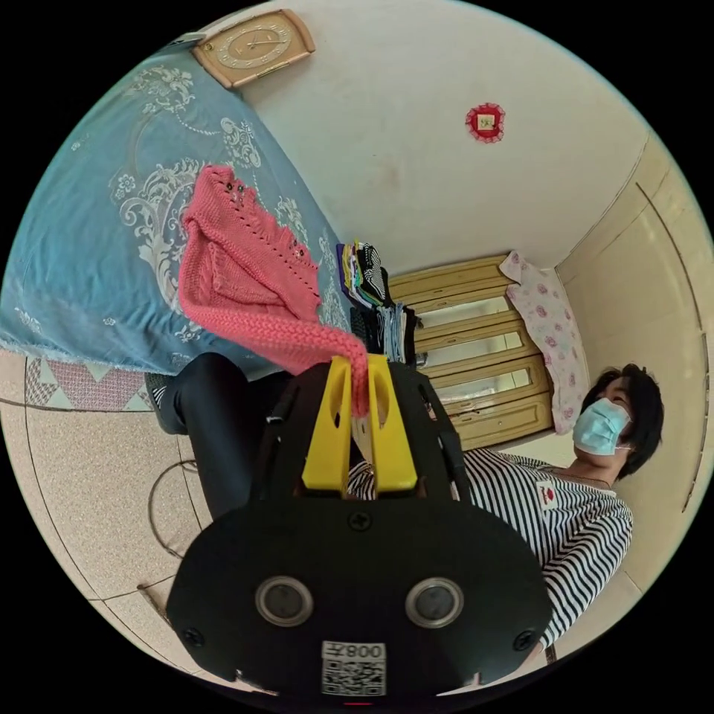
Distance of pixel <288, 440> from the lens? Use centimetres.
7.4 centimetres.
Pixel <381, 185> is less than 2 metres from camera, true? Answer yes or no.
Yes.
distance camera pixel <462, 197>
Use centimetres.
112.2 centimetres.
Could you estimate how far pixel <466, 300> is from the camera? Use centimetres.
187.6 centimetres.
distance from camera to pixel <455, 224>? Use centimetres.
140.8 centimetres.
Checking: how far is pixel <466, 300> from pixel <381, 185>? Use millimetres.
1348 millimetres.
